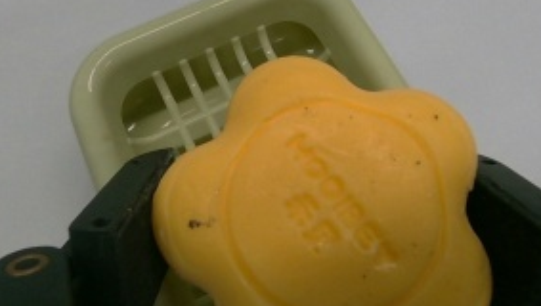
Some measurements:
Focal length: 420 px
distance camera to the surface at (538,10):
0.156 m.
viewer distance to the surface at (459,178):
0.073 m.
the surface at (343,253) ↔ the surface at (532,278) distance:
0.034 m.
